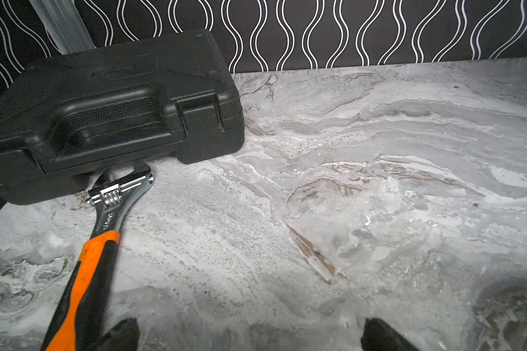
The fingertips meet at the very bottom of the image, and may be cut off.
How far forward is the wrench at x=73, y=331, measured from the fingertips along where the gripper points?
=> It's 0.029 metres.
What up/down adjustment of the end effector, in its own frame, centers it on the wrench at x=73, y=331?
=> The gripper should go 0.038 metres down.
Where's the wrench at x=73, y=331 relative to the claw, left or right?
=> left
